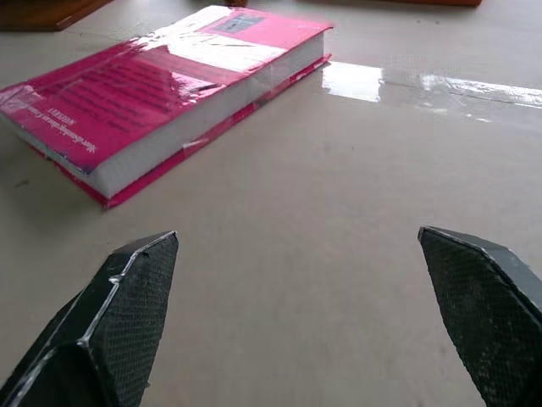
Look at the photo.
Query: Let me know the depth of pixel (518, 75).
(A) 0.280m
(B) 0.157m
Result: A
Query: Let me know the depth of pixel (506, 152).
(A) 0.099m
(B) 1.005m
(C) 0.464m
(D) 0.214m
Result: D
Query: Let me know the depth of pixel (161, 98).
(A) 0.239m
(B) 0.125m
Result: A
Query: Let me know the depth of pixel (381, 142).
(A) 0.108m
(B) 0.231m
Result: B
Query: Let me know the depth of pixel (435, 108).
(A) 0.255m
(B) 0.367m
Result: A
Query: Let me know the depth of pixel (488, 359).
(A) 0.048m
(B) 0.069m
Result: B
